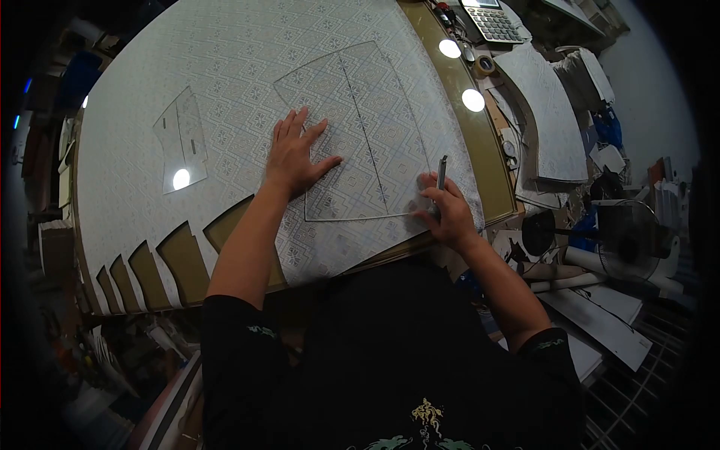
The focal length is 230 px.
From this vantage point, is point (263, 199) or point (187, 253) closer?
point (263, 199)

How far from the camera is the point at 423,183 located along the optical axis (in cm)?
42.3

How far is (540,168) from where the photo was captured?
1.292 feet

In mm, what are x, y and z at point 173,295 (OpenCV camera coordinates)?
(-485, 201, 441)

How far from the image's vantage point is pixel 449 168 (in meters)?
0.431

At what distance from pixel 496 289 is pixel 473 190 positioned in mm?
204

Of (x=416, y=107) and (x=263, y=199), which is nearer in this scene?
(x=263, y=199)

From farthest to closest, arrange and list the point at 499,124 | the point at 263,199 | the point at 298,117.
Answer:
1. the point at 499,124
2. the point at 298,117
3. the point at 263,199

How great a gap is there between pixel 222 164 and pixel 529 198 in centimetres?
71.9

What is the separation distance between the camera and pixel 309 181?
15.85 inches

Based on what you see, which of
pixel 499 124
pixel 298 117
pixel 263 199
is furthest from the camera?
pixel 499 124

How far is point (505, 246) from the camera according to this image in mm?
1345

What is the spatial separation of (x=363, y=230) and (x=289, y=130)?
0.776 feet

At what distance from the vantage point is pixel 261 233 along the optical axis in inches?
13.19

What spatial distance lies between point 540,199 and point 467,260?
0.983ft

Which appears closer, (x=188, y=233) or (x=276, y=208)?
(x=276, y=208)

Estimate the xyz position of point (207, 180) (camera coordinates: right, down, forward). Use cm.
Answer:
(-32.9, -8.5, 42.8)

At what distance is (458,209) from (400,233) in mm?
120

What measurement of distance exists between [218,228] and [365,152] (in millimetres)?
350

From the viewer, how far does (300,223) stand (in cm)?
43.6

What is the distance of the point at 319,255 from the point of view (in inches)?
17.20

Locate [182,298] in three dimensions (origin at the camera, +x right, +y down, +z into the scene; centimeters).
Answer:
(-45.5, 20.7, 45.0)

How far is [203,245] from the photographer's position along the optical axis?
1.441ft
